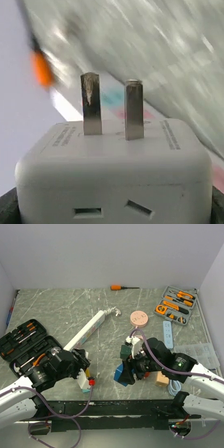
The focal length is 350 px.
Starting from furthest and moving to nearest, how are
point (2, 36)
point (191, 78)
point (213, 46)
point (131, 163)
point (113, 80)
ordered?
point (2, 36)
point (113, 80)
point (191, 78)
point (213, 46)
point (131, 163)

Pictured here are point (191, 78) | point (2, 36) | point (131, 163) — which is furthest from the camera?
point (2, 36)

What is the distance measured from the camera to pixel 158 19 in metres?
0.332

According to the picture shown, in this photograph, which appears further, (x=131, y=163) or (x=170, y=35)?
(x=170, y=35)

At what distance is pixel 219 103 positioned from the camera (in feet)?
0.960

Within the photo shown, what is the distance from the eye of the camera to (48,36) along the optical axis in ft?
2.063

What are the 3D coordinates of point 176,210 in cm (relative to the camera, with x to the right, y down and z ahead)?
(1.8, 2.7, 9.3)

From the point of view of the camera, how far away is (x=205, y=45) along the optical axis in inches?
11.26

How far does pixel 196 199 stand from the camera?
0.094m

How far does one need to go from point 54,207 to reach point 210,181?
0.146ft

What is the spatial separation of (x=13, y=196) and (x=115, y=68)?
1.132 feet

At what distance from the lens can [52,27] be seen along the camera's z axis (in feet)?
1.972

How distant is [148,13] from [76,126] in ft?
0.778

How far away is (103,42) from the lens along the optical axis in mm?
449

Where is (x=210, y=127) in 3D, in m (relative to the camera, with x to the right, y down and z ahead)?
(0.091, 0.014, 0.314)

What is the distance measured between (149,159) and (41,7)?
1.839 ft

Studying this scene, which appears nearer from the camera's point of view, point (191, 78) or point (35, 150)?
point (35, 150)

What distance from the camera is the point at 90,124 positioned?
120mm

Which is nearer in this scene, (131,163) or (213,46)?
(131,163)

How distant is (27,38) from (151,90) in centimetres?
39.0

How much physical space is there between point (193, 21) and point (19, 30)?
47.5 centimetres

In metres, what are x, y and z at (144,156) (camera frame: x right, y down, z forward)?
(0.009, 0.012, 0.096)

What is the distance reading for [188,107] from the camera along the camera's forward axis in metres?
0.334
